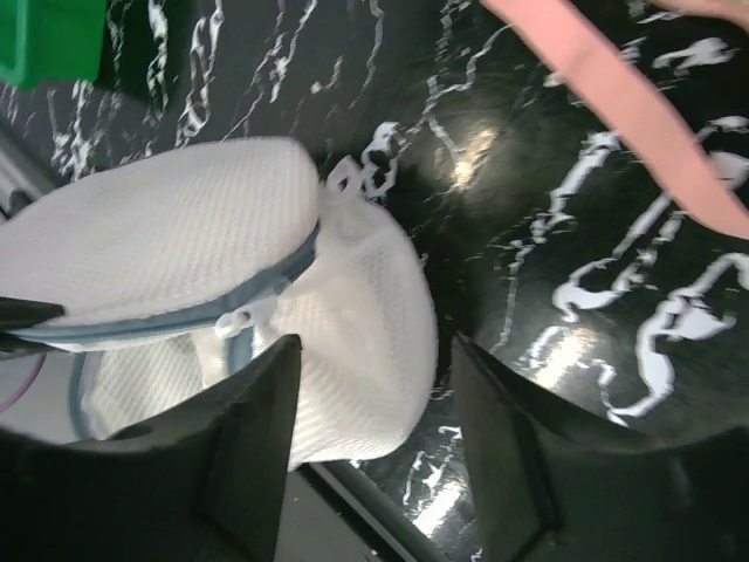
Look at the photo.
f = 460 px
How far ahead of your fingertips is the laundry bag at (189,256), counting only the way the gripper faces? 0.03 m
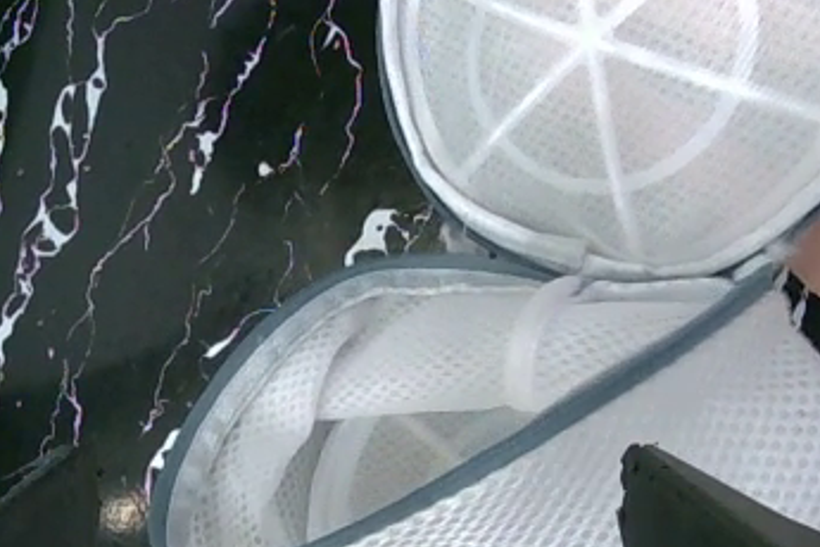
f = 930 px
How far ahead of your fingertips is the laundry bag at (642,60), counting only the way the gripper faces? 0.15 m
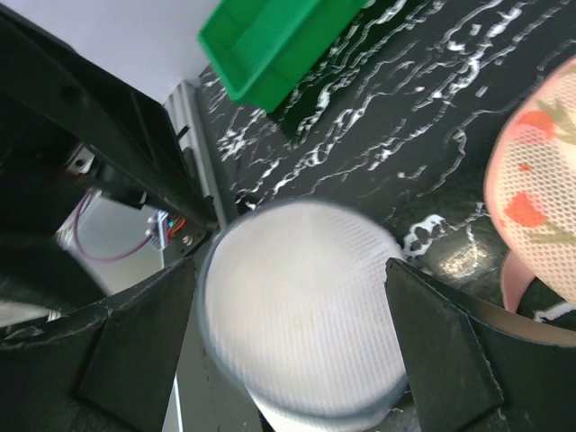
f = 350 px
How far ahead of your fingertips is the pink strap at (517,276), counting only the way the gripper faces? 0.04 m
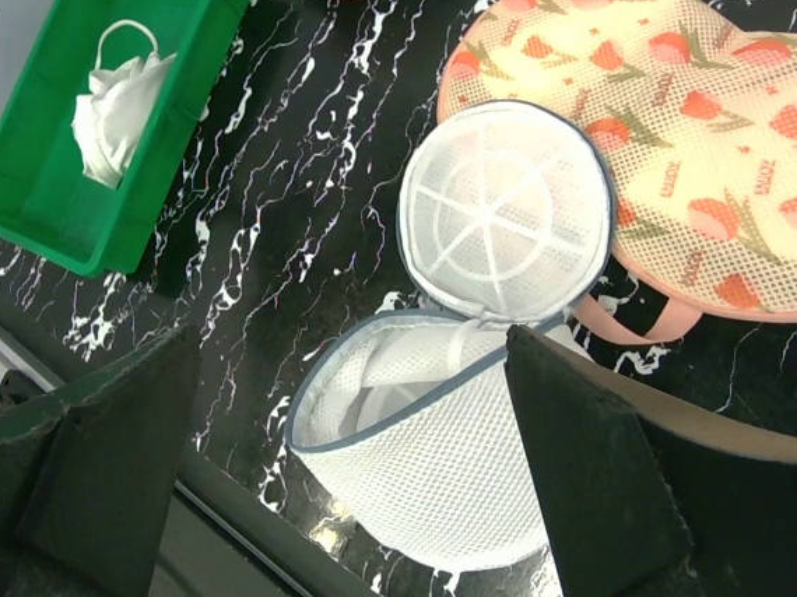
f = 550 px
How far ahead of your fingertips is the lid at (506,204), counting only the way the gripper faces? 0.19 m
